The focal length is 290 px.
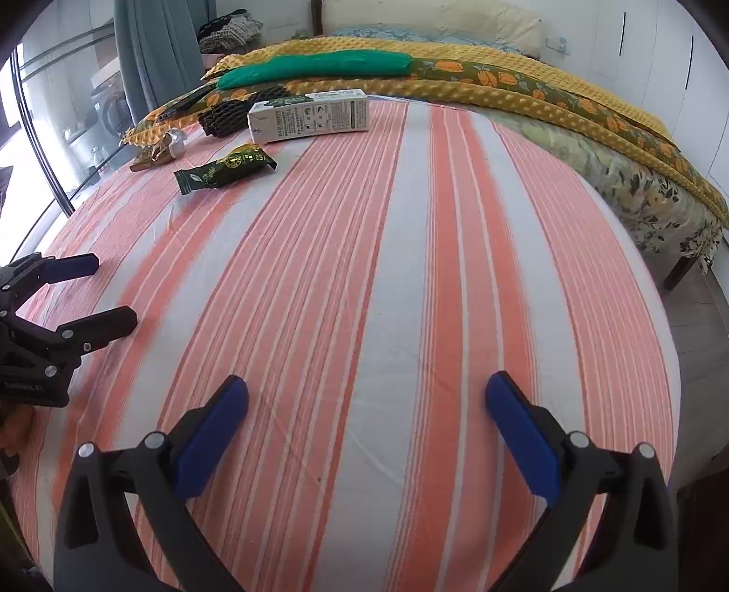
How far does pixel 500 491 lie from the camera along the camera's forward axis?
82mm

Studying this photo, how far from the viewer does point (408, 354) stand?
0.392 ft

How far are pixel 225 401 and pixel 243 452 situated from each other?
2.4 cm

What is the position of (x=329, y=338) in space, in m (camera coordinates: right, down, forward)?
(-0.016, 0.019, 0.125)

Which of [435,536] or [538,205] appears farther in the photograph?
[538,205]

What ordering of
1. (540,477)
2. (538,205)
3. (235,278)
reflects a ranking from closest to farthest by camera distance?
(540,477) < (235,278) < (538,205)

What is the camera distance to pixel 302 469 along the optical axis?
9.1 cm

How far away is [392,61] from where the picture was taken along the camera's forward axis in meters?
0.345

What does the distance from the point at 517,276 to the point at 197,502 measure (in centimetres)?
19.1

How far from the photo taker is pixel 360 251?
0.156m

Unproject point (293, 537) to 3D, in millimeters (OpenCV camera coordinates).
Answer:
(-26, 88, 74)

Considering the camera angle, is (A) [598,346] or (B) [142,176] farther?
(B) [142,176]

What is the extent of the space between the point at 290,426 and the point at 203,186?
0.639ft

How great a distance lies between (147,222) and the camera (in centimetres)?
19.0

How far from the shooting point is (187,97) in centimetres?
41.2

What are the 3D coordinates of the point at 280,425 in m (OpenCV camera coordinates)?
(-0.033, 0.051, 0.102)

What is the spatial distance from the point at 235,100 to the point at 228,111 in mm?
22

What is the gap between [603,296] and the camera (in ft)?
0.437

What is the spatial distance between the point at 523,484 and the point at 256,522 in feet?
0.342

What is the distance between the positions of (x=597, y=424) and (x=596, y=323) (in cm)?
5.9

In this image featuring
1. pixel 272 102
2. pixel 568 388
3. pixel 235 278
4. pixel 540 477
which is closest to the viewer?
pixel 540 477

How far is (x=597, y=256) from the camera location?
154 mm

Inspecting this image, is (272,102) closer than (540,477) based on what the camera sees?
No
